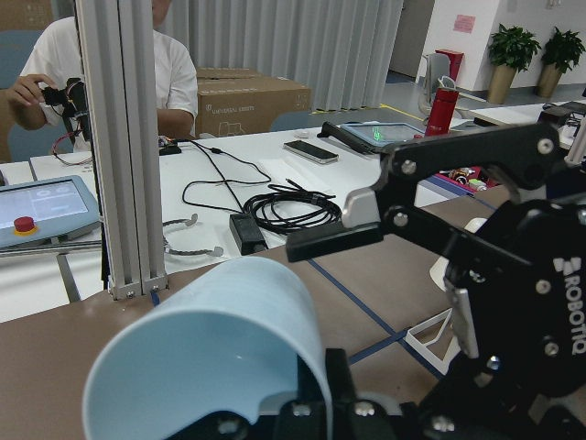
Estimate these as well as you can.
Query: Which one is deeper in the image, pixel [239, 277] or pixel [137, 136]?
Result: pixel [137, 136]
Query: Depth of pixel [450, 241] from the viewer in inches?
Result: 6.2
Query: In this picture, how far from the camera is pixel [132, 206] in inches?
Result: 18.8
Query: I need to know if pixel [190, 223] is closer than 80 inches to the camera.
Result: Yes.
Query: distance from pixel [190, 223] to pixel [262, 412] in inches?
Result: 28.6
Query: How far is pixel [262, 412] from me, looking through this camera in inches?
Result: 6.4
Query: Please report the distance between the lens and pixel [225, 374]. [inches]
Result: 7.2
Query: How much is the distance from pixel [132, 206] to pixel [137, 136] in inches?
Result: 3.2
